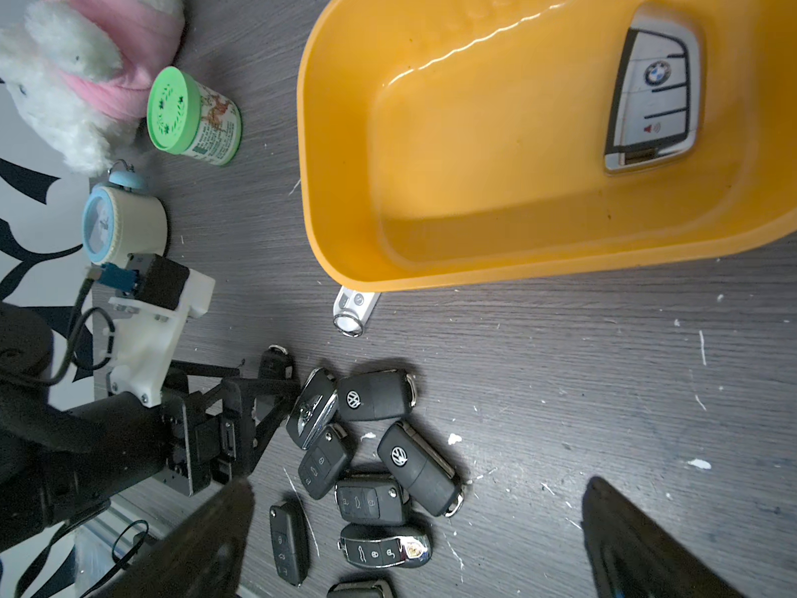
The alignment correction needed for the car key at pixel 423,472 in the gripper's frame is 4 mm to the left and 116 mm down.
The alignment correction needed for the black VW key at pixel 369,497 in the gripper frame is 45 mm to the left and 151 mm down.
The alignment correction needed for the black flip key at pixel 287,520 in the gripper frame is 124 mm to the left and 204 mm down.
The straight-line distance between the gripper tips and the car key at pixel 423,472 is 152 mm.
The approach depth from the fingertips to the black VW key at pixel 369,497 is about 103 mm.
